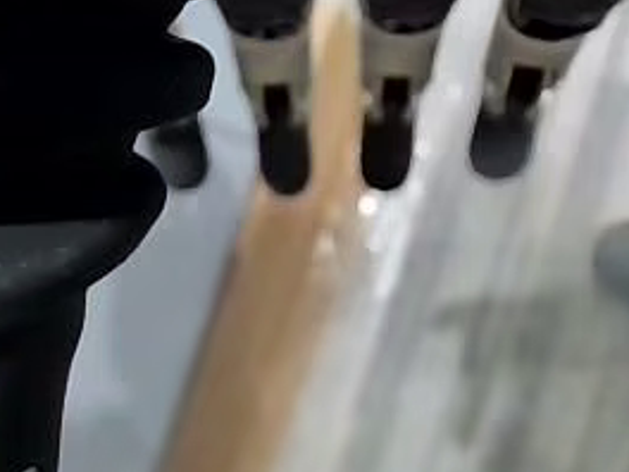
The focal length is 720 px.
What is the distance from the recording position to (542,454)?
0.532 meters

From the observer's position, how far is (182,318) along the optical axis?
0.459m

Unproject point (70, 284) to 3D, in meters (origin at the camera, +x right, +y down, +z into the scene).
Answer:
(-0.024, 0.005, 0.070)

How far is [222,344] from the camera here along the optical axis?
1.736 feet

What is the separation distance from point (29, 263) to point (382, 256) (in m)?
0.528

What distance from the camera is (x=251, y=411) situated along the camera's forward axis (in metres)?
0.597

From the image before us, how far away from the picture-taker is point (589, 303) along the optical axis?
0.536 meters

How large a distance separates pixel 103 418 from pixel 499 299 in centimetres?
30.5

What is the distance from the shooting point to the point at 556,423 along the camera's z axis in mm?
532

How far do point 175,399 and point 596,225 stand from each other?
33.2cm

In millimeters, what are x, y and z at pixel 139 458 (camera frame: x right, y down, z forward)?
(-117, 149, 473)

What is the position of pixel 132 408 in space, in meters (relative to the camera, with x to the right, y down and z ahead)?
(-0.114, 0.108, 0.441)

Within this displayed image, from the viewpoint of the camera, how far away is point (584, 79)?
0.560m

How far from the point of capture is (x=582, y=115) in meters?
0.558

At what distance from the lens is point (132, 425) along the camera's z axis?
449 millimetres

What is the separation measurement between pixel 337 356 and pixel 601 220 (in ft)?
0.744
